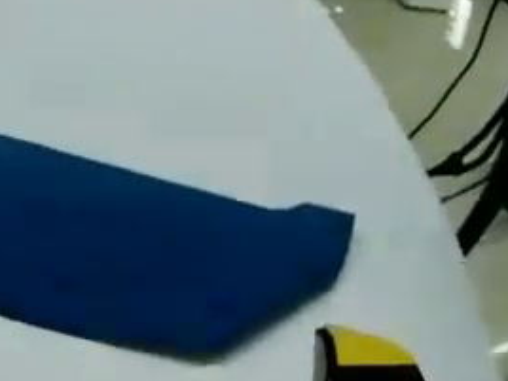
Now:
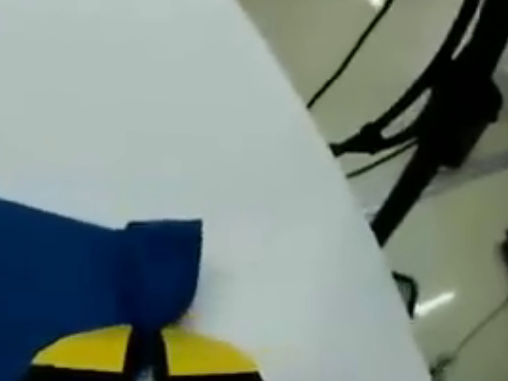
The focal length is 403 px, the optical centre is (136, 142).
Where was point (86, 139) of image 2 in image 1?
[237, 149]
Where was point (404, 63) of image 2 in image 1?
[483, 104]
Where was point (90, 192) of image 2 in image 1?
[243, 191]
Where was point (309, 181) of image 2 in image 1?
[411, 198]
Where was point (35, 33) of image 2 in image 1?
[180, 57]
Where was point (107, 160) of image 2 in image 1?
[255, 167]
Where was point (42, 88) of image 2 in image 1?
[195, 105]
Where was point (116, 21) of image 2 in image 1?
[251, 54]
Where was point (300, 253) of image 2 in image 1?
[401, 248]
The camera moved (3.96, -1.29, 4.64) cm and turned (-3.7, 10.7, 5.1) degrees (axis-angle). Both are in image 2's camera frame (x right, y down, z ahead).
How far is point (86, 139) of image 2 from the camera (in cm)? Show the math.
Match in image 1: (237, 149)
Lens distortion: small
With the camera's turn undone = (237, 149) rotated by (3.7, -10.7, -5.1) degrees = (159, 118)
Disparity in x = 159 - 86 = 73 px
Pixels from centre = 159 - 136 = 23 px
Depth = (focal length * move right - pixels from centre * move ahead) / disparity = (403 * 3.96 - 23 * 4.64) / 73 = (1595.88 - 106.72) / 73 = 1489.16 / 73 = 20.4 cm
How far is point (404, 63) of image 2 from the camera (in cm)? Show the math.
Match in image 1: (483, 104)
Lens distortion: too large to triangulate
Depth ≈ 152.3 cm
